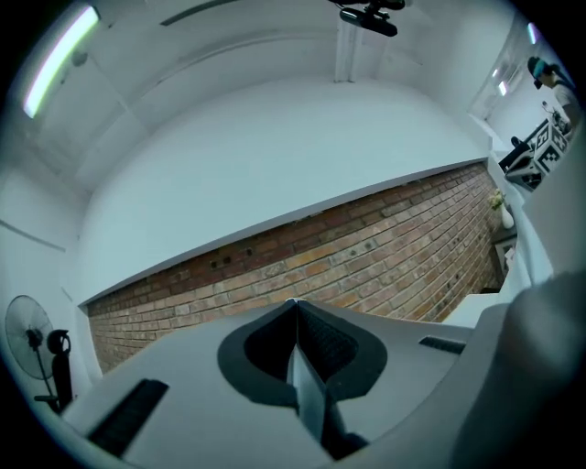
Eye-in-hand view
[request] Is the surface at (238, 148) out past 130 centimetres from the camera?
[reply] no
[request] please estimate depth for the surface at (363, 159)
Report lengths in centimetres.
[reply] 58.9
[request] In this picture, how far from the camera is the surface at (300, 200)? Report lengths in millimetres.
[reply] 534
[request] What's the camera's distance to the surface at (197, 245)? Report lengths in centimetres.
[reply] 50.0
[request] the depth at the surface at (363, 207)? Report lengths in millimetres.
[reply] 664
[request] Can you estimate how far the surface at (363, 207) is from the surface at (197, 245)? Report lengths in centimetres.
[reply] 79.4
